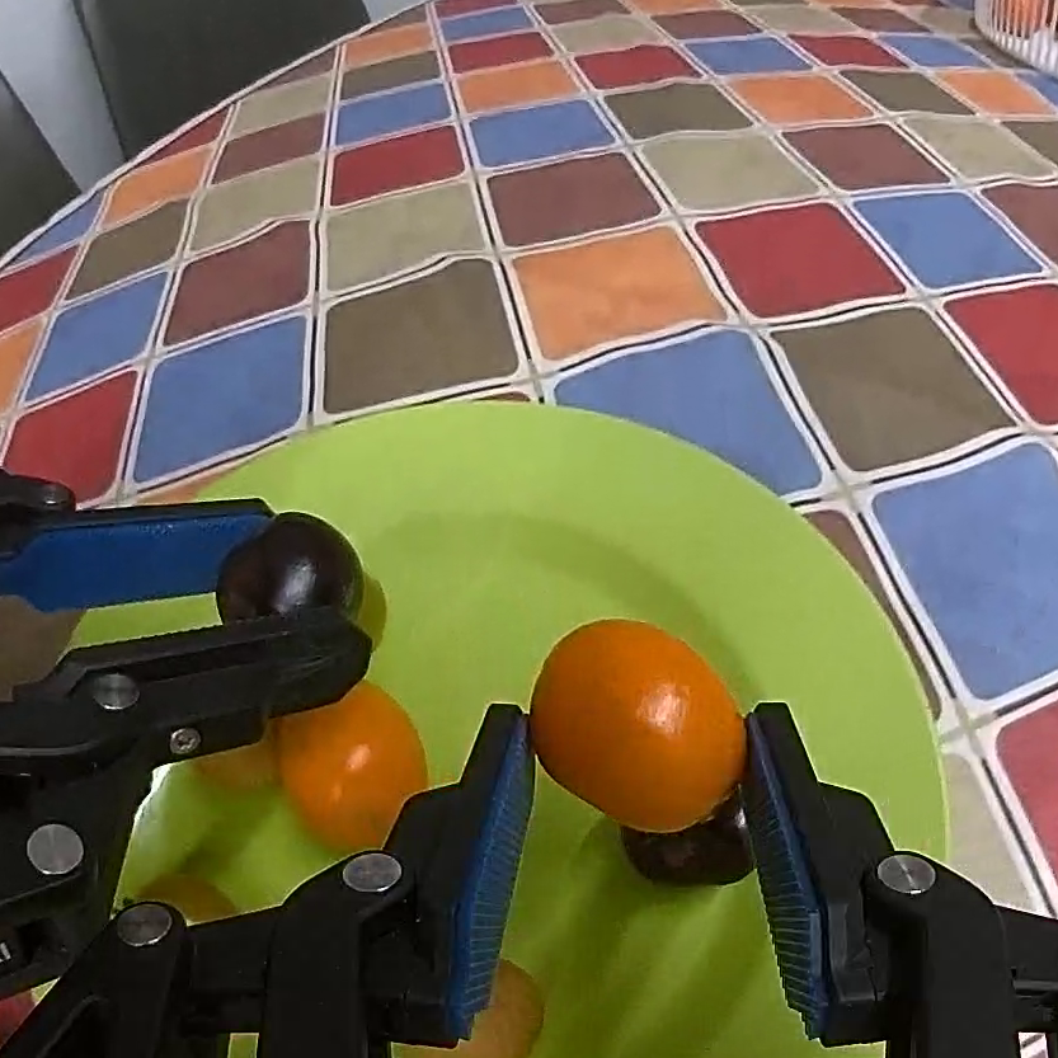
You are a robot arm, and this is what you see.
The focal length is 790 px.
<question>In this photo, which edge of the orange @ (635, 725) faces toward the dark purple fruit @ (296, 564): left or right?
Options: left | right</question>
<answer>left</answer>
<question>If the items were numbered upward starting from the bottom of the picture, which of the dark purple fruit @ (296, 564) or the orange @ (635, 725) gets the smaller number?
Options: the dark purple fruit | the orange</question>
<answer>the orange</answer>
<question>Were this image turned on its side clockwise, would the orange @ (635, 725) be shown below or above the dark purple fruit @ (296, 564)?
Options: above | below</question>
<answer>below</answer>
